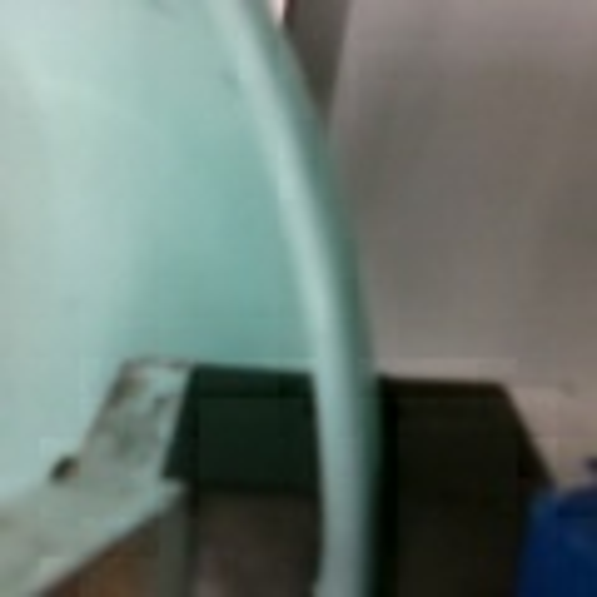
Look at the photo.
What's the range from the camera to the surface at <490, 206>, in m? It's about 0.237m away.
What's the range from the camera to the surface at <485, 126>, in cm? Around 23.1cm.
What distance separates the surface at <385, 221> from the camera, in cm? Close to 25.1cm.
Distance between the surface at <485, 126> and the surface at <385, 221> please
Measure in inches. I'd say 1.7in.
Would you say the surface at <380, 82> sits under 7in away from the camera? No.
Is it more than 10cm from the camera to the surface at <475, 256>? Yes.
